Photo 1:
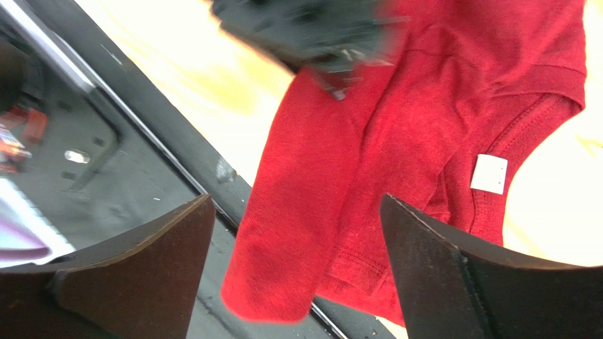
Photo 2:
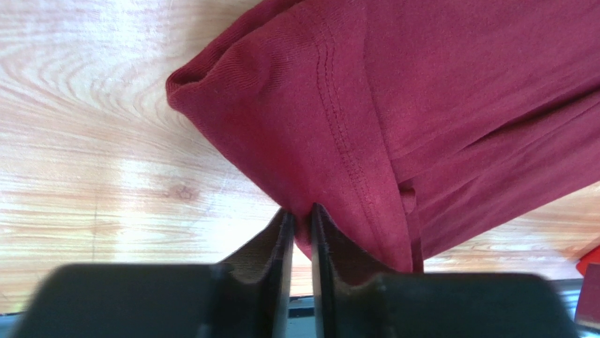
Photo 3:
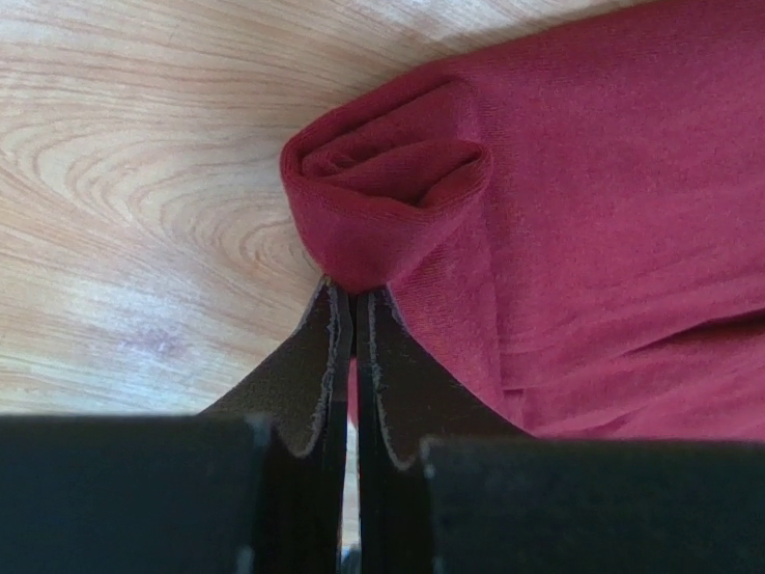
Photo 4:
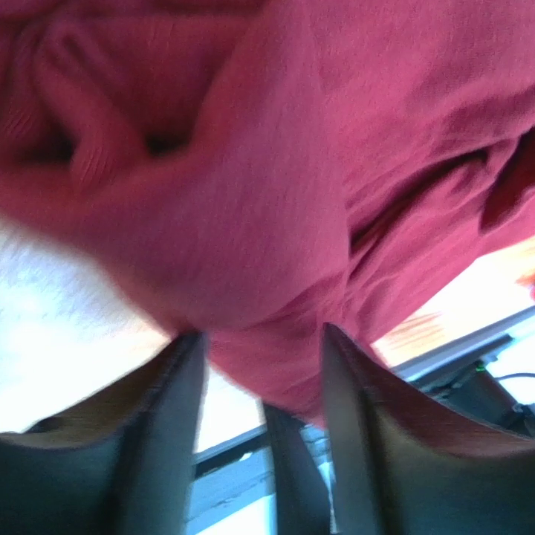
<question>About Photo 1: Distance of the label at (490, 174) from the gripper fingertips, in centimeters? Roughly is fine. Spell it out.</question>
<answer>Sixteen centimetres.</answer>
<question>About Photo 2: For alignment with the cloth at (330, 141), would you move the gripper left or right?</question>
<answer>Right.</answer>
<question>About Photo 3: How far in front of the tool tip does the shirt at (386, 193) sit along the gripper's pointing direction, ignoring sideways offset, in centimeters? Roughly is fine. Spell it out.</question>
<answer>Two centimetres.</answer>
